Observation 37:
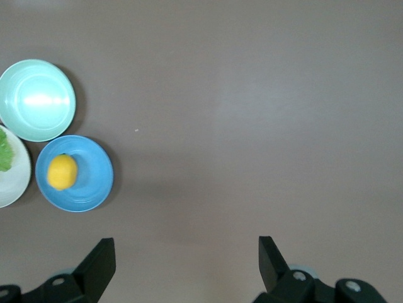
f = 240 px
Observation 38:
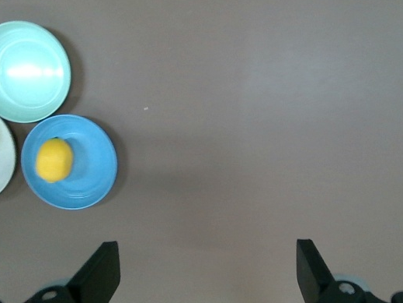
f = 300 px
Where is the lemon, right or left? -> left
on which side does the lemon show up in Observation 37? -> left
